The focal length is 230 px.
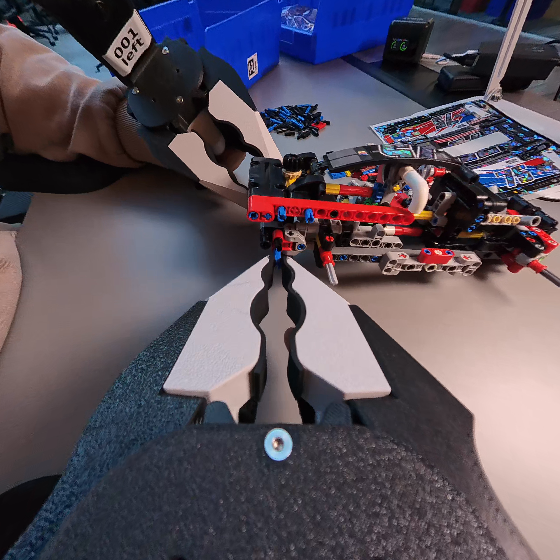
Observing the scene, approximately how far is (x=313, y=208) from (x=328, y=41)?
0.583 metres

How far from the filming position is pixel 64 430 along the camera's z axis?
15.3cm

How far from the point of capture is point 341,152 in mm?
149

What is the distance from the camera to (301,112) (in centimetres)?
37.7

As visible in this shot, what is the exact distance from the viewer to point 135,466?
4.6 centimetres

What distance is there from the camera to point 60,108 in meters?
0.259

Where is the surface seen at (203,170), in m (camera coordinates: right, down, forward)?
(-0.064, -0.091, 0.196)

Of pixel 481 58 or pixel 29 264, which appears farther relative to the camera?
pixel 481 58

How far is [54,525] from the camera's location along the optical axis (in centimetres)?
4.2

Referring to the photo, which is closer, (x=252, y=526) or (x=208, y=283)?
(x=252, y=526)

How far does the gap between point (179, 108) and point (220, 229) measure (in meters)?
0.105

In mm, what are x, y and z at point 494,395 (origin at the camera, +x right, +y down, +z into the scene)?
(137, 74, 150)

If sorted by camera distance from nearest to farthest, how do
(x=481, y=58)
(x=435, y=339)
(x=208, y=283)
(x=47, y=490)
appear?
(x=47, y=490), (x=435, y=339), (x=208, y=283), (x=481, y=58)

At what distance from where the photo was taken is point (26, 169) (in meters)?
0.297

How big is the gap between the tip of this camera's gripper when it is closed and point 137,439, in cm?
11.6

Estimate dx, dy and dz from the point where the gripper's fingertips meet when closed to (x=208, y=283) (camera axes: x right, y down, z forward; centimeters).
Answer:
(-6.4, 1.7, 5.9)

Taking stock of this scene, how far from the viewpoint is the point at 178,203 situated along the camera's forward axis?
277 millimetres

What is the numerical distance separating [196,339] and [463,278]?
0.220 metres

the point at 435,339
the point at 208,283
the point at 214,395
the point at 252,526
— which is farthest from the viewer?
the point at 208,283

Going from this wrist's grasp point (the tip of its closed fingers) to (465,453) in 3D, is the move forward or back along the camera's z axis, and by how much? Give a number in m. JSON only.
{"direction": "back", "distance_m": 0.101}

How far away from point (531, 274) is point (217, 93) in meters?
0.299

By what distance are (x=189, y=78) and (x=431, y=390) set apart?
25.7cm

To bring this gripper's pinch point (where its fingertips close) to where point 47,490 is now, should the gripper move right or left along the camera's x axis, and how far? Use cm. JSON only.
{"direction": "left", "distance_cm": 12.4}

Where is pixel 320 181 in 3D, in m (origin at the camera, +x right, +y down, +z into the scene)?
(0.025, -0.060, 0.143)

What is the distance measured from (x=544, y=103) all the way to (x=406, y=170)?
1.464ft

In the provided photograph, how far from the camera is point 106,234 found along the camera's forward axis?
254 millimetres

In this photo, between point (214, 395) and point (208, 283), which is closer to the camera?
point (214, 395)
